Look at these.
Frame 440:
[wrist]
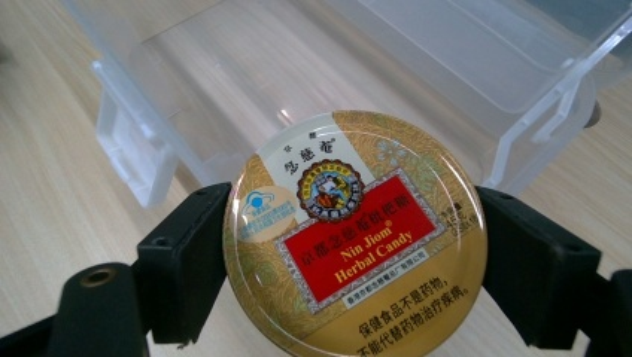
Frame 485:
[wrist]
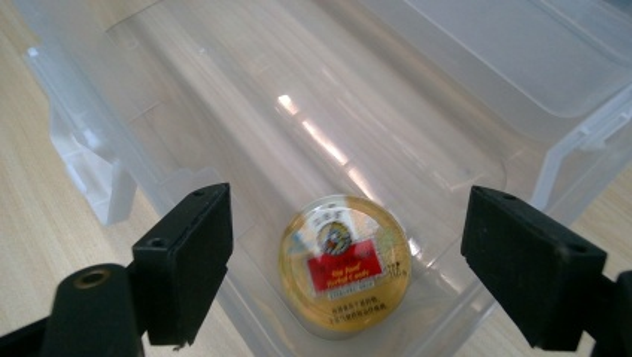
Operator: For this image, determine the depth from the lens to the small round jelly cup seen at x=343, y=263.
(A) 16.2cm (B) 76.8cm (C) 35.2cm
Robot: (A)
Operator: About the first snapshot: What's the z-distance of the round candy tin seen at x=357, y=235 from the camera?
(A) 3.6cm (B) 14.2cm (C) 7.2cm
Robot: (C)
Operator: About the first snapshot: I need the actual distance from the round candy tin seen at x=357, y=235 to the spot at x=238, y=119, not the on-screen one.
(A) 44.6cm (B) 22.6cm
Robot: (B)
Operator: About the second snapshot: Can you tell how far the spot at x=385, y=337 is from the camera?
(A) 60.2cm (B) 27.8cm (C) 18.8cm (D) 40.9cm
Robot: (C)
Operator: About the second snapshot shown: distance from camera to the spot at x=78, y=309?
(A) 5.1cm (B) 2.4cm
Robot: (A)
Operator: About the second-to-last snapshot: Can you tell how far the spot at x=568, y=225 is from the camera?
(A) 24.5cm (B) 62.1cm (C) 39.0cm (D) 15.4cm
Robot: (A)
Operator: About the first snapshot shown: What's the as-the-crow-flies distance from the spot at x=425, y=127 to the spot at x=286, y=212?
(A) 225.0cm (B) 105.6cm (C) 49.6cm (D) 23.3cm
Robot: (D)
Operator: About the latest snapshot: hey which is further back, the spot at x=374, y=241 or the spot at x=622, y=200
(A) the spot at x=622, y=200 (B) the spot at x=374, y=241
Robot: (A)
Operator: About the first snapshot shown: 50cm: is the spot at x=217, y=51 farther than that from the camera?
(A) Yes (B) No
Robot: (B)
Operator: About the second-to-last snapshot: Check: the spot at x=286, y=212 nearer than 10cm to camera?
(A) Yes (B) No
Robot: (A)
